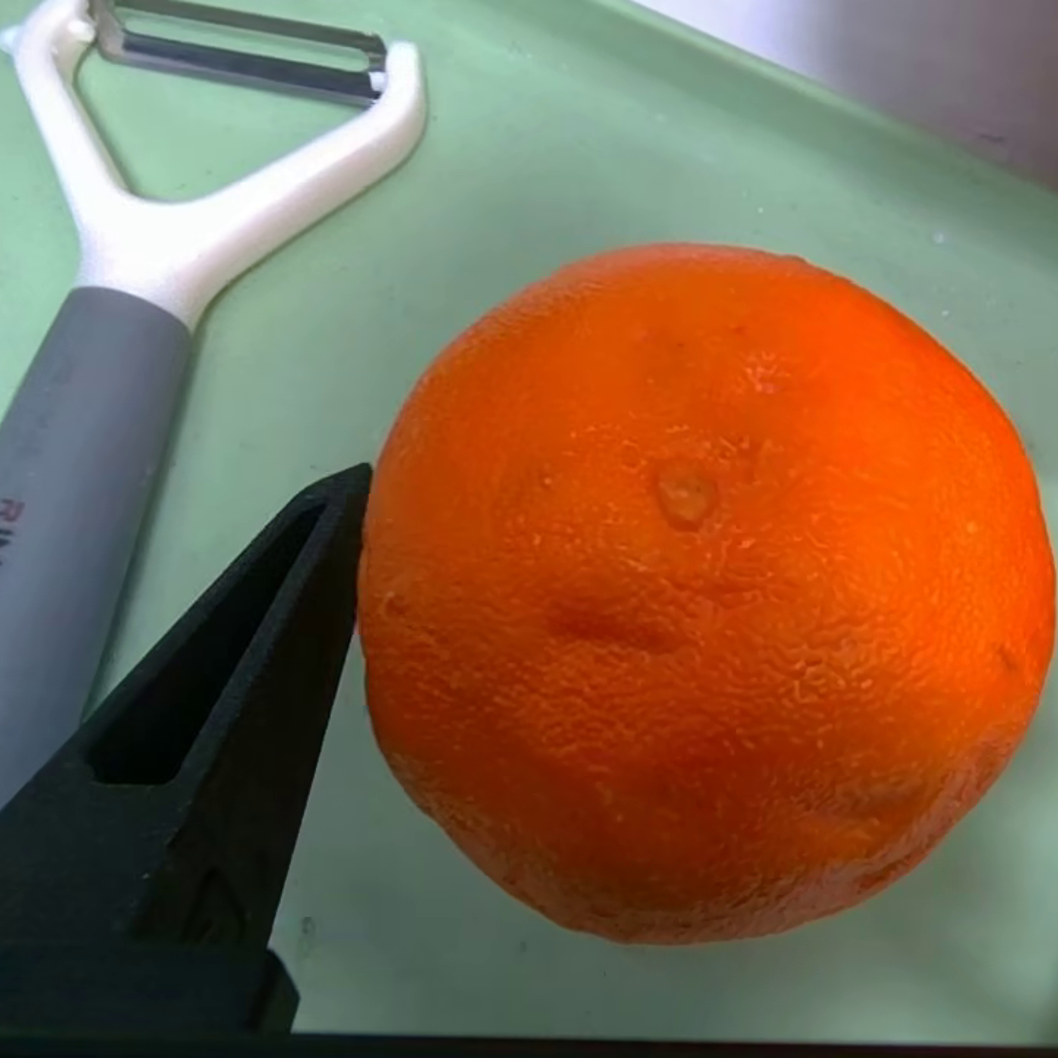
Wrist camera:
which is deeper the orange or the green tray
The green tray
What does the orange measure across?
6.3cm
